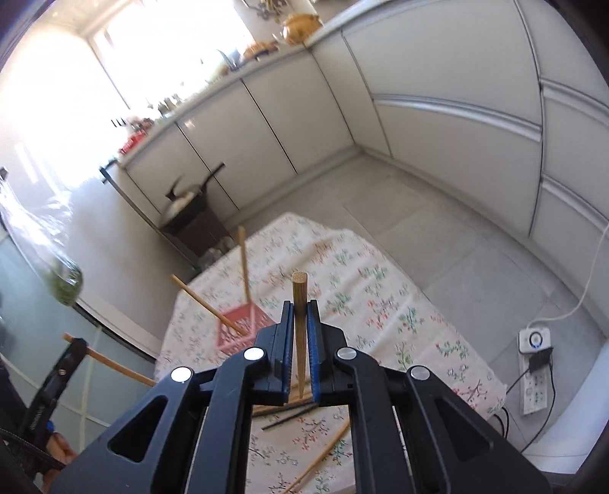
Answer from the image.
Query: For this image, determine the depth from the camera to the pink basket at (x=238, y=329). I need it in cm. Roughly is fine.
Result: 36
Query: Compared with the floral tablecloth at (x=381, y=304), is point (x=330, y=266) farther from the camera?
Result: Yes.
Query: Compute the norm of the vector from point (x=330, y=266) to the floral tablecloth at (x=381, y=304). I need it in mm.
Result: 145
